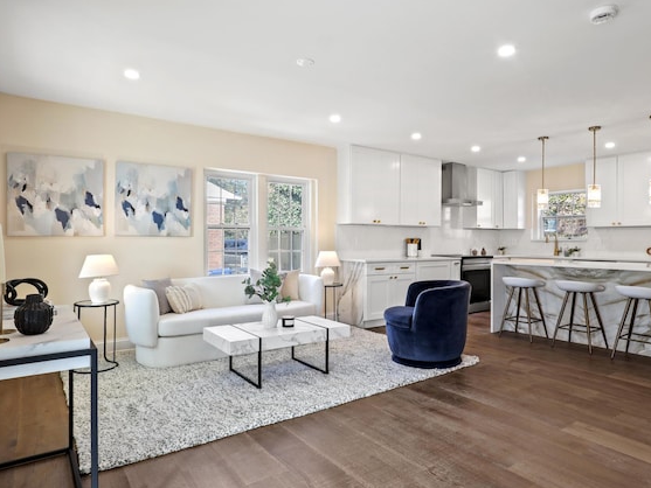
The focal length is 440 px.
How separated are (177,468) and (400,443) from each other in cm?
123

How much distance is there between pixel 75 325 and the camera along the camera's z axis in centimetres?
207

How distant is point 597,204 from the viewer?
4854 mm

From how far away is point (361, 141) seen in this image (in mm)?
6015

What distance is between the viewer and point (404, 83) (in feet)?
12.4

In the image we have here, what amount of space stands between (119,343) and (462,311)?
3.53 metres

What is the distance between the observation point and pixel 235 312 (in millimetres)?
4480

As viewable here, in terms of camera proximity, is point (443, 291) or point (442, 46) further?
point (443, 291)

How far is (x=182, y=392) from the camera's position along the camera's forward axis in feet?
11.2

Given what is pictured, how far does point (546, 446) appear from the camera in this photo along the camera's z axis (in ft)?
8.15

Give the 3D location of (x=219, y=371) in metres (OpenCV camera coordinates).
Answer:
(-0.94, 1.13, 3.94)

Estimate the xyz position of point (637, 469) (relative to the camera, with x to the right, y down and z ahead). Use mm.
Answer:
(1621, 1174, 2217)

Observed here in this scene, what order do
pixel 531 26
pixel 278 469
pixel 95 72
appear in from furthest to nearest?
pixel 95 72 > pixel 531 26 > pixel 278 469

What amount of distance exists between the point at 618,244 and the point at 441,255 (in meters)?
2.82

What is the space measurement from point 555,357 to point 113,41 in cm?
474

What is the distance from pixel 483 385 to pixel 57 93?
457cm

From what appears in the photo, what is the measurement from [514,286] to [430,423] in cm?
299

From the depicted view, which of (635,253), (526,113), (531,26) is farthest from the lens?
(635,253)

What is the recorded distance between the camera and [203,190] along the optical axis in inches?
208

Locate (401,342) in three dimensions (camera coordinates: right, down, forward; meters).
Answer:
(0.71, 0.93, 4.10)

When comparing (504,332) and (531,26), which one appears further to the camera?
(504,332)

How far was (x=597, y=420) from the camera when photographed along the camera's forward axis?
9.28ft
